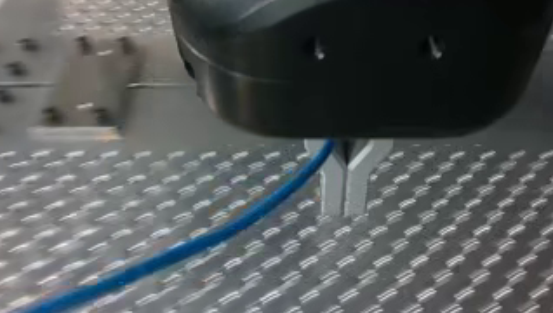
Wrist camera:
### Camera-to-point at (531, 200) range? Reply in plain English.
Somewhere near 31.1 cm.

### How much distance separates the camera from the point at (51, 72)? Reply in plain English.
Looks like 38.9 cm.

### How far is the point at (299, 270) located from the point at (435, 218)? Reply in plain English.
8.7 cm or so.

### depth of the point at (299, 270)
Reply in plain English.
Around 27.5 cm.

